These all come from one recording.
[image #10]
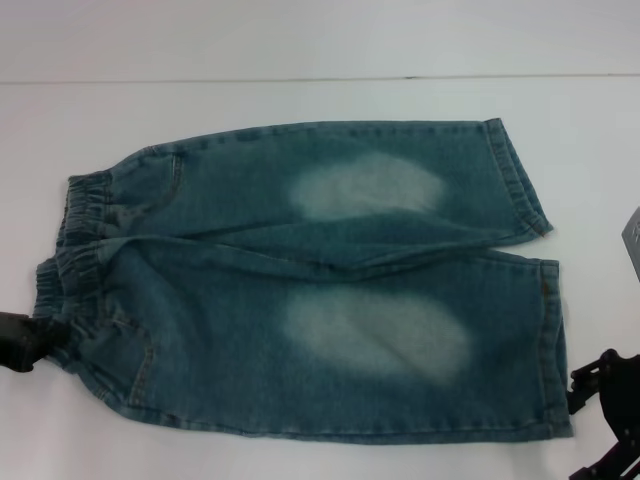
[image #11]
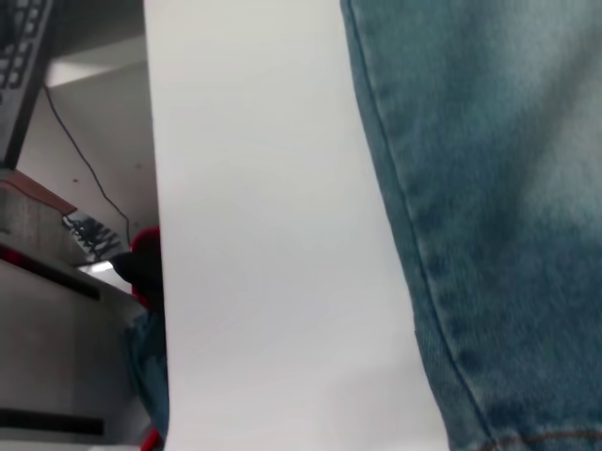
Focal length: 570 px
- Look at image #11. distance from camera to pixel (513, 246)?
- 0.218m
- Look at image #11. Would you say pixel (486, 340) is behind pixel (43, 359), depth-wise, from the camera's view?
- no
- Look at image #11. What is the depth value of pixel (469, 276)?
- 0.218m
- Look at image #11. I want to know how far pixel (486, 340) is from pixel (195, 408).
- 0.117m
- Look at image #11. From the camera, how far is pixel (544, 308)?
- 0.207m
